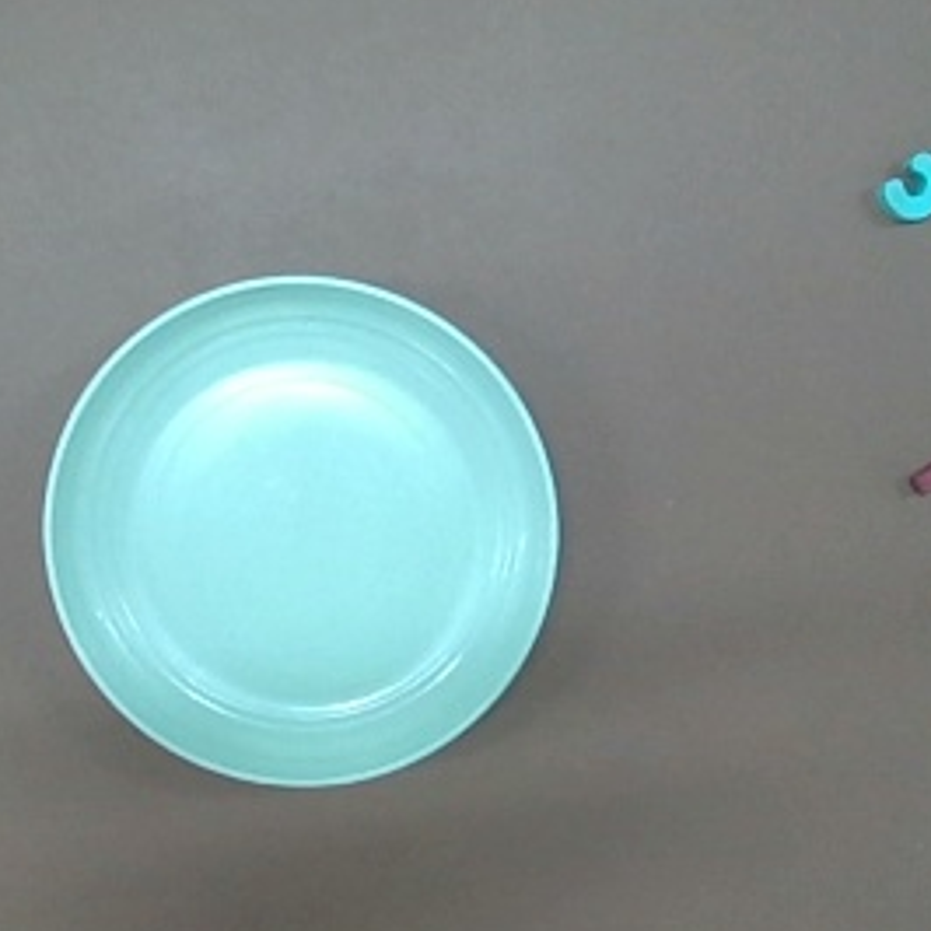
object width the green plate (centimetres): 19
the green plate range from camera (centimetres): 54
